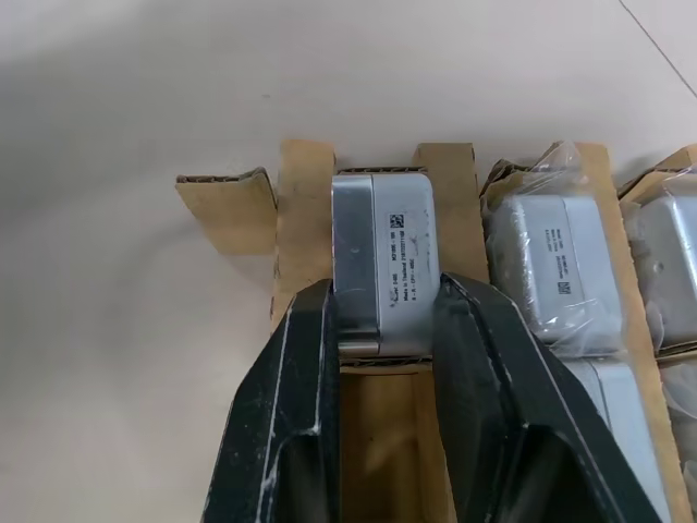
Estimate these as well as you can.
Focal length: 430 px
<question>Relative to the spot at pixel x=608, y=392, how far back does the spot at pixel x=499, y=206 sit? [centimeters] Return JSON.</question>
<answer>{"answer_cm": 2.2}</answer>
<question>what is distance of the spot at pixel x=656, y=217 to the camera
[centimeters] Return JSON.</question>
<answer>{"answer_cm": 13.1}</answer>
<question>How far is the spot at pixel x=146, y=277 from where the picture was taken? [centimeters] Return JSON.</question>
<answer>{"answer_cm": 14.9}</answer>
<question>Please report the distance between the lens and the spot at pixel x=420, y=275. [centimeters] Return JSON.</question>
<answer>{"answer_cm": 9.2}</answer>
